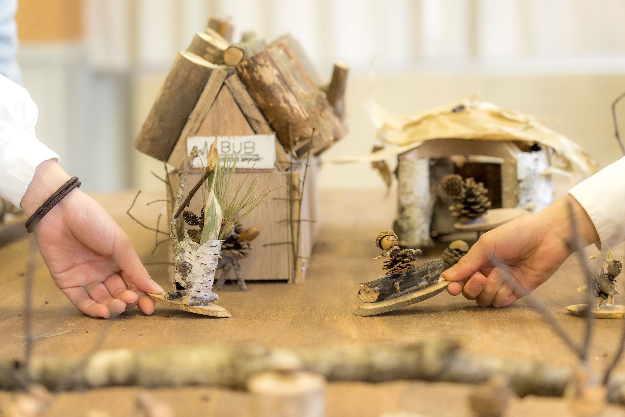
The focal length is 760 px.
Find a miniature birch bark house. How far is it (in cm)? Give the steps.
Location: (468, 155)
Edges: (340, 160), (594, 160)
Size in pixels = 594 - 340 = 254 px
Actual size ≈ 29.3 cm
Distance from the camera = focal length × actual size / size in pixels = 760 × 29.3 / 254 = 87.7 cm
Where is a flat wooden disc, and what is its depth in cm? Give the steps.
Location: (401, 300)
Edges: (354, 314), (449, 283)
Size in pixels = √((449 - 354)² + (314 - 283)²) = 100 px
Actual size ≈ 8.7 cm
Distance from the camera = focal length × actual size / size in pixels = 760 × 8.7 / 100 = 66.1 cm
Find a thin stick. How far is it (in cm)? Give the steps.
Location: (589, 281)
Edges: (569, 201), (587, 360)
Size in pixels = √((587 - 569)² + (360 - 201)²) = 160 px
Actual size ≈ 10.4 cm
Distance from the camera = focal length × actual size / size in pixels = 760 × 10.4 / 160 = 49.4 cm
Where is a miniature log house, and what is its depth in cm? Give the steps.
Location: (247, 114)
Edges: (208, 28), (303, 277)
Size in pixels = √((303 - 208)² + (277 - 28)²) = 267 px
Actual size ≈ 26.9 cm
Distance from the camera = focal length × actual size / size in pixels = 760 × 26.9 / 267 = 76.6 cm
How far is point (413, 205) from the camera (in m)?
0.87
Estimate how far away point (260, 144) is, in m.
0.76
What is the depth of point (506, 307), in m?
0.67
